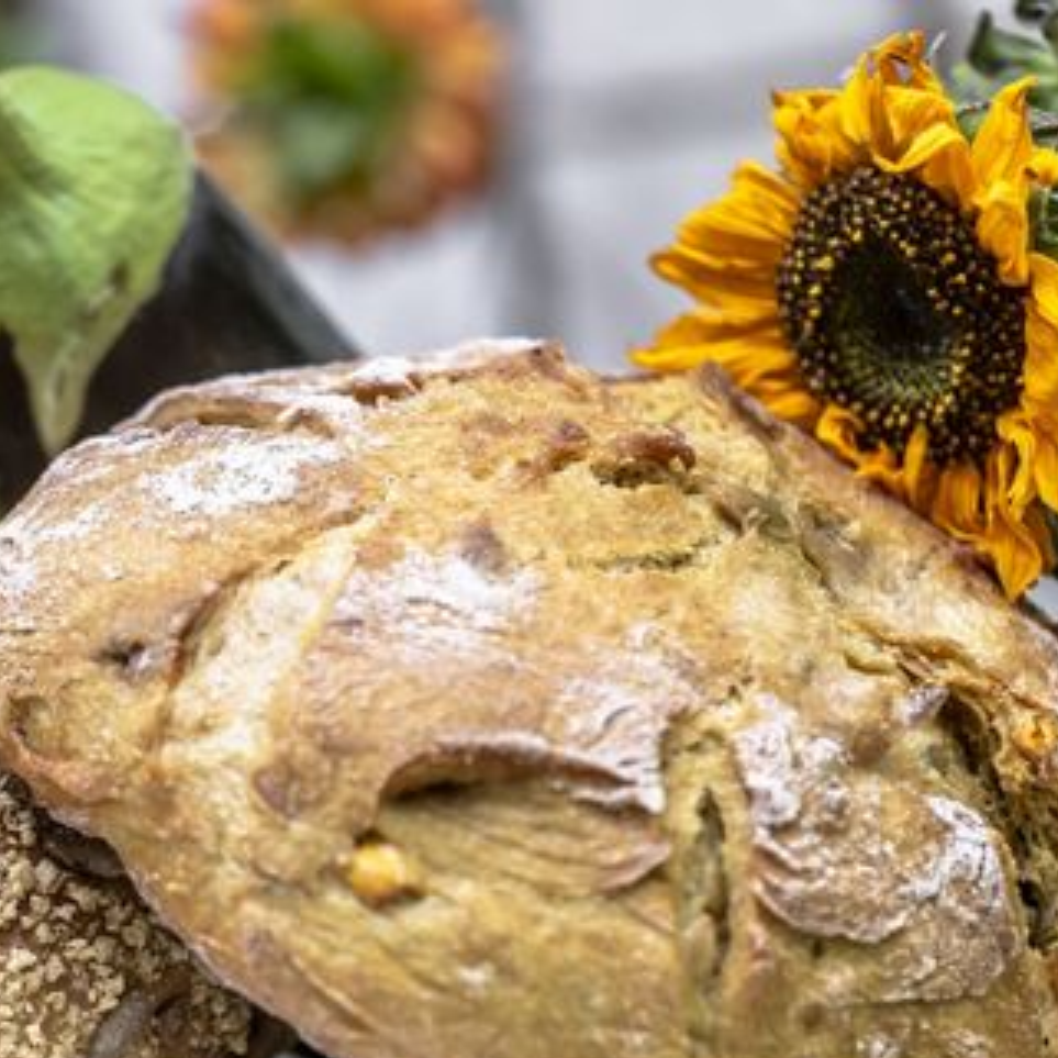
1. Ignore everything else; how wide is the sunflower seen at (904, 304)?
Just about 9.2cm.
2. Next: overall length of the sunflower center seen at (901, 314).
It measures roughly 5.4cm.
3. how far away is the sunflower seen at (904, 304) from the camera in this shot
80.7cm, roughly.
